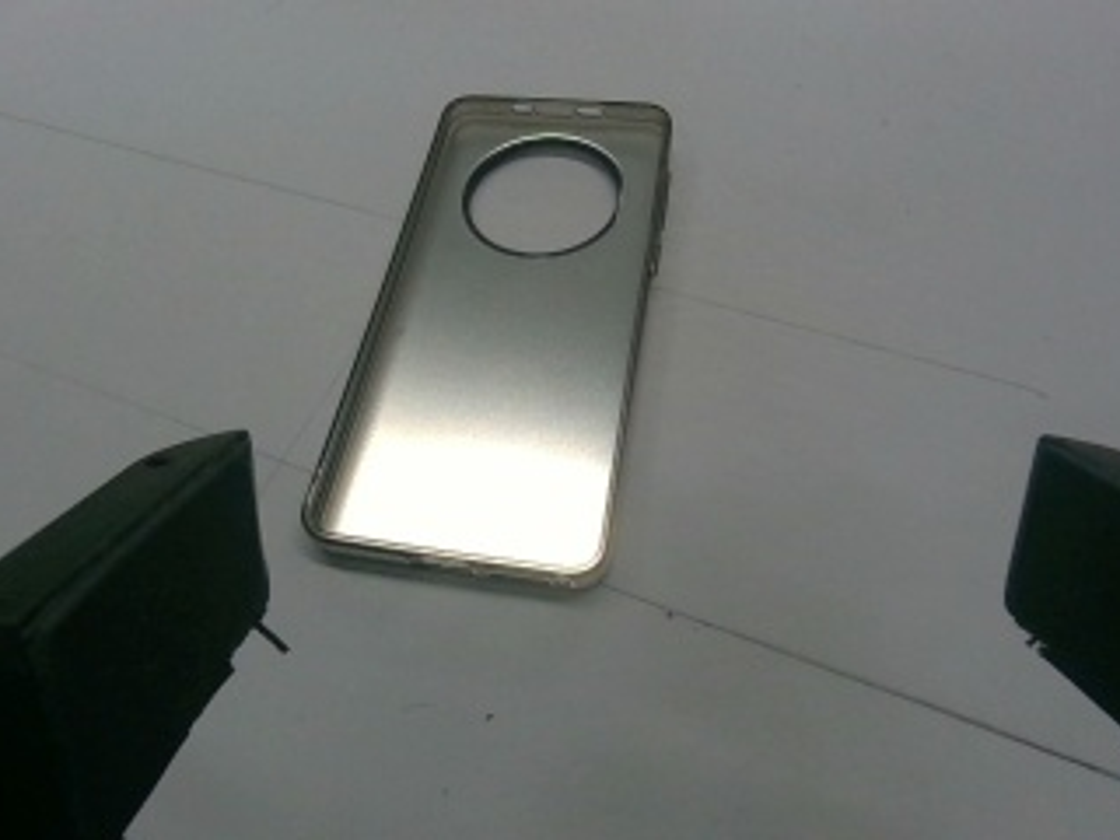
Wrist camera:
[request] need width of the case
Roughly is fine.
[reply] My estimate is 83 mm.
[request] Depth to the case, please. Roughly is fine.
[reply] 226 mm, roughly.
